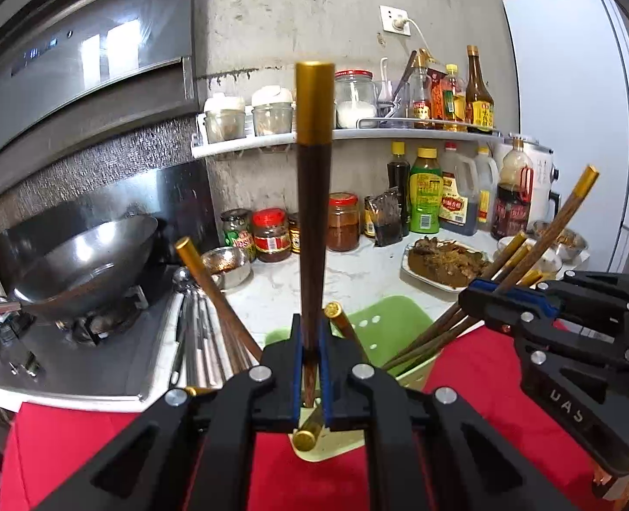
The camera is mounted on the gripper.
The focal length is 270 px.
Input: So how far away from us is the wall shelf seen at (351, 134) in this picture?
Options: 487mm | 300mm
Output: 487mm
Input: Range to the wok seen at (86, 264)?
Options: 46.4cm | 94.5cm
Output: 46.4cm
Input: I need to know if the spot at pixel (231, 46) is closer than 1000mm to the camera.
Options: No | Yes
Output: Yes
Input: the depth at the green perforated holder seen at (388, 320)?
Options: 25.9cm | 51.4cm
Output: 25.9cm
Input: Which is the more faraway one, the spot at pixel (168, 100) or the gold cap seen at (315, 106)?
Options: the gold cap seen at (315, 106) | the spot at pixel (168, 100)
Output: the spot at pixel (168, 100)
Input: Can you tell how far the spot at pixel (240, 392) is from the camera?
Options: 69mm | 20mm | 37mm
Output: 69mm
